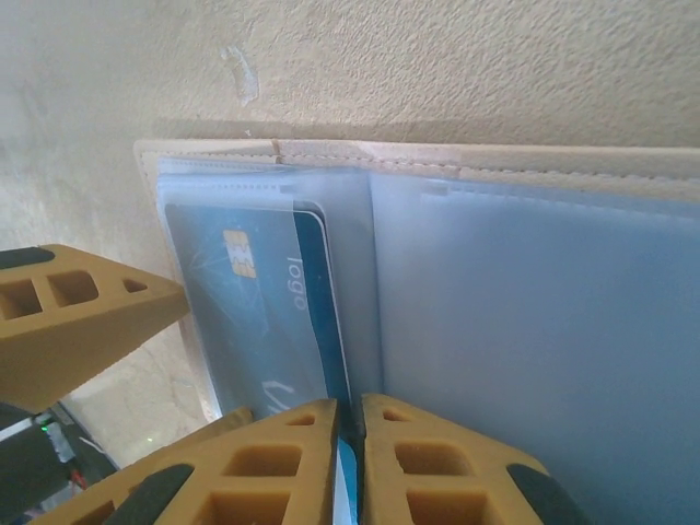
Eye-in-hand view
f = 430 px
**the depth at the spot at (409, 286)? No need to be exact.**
3 inches from the camera.

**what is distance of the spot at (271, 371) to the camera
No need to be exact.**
4 inches from the camera.

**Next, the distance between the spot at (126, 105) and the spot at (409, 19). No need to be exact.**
They're about 4 inches apart.

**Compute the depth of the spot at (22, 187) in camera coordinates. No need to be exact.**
It's roughly 10 inches from the lens.

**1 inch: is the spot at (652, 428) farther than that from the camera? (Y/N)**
Y

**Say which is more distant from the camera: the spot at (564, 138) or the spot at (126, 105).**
The spot at (126, 105).

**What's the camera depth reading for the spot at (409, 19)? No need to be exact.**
3 inches, roughly.

